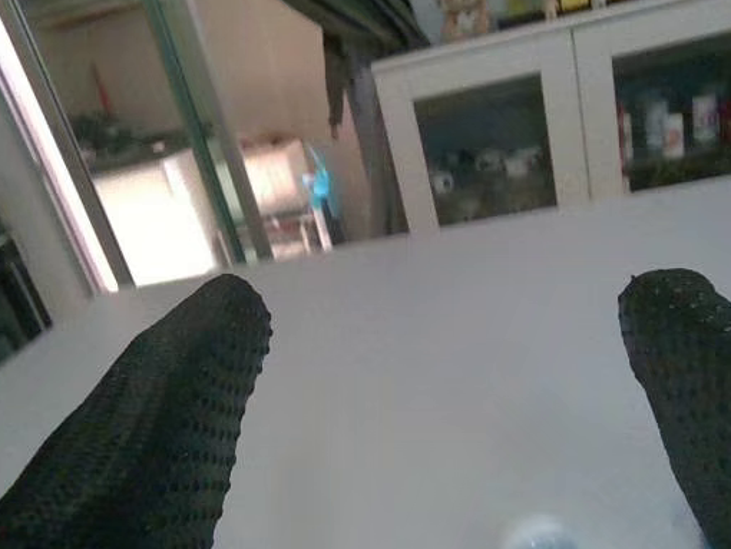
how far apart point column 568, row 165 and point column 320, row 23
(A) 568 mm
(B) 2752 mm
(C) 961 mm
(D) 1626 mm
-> (A) 568 mm
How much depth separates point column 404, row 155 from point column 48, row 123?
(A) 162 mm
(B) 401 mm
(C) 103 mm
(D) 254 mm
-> (D) 254 mm
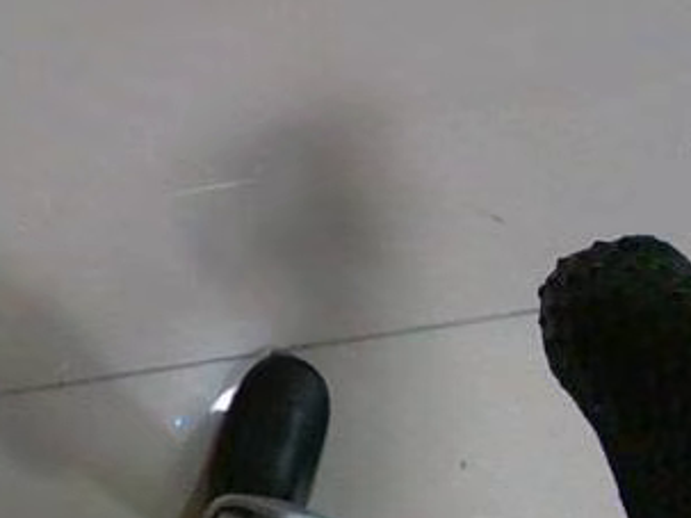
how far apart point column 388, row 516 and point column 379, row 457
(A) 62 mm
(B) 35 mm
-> (B) 35 mm
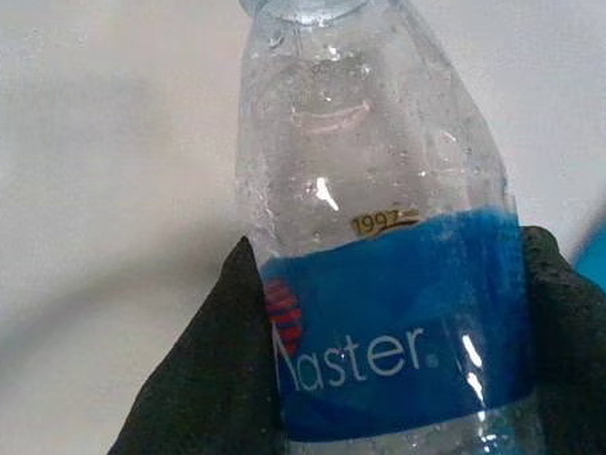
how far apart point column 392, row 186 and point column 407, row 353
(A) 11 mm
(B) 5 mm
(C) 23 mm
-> (C) 23 mm
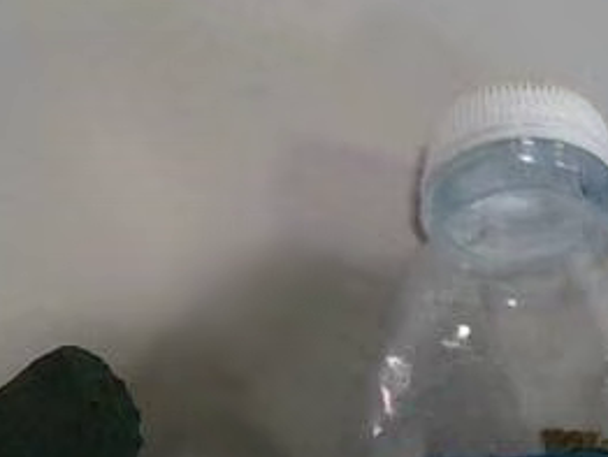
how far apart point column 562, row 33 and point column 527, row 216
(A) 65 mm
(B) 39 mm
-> (A) 65 mm
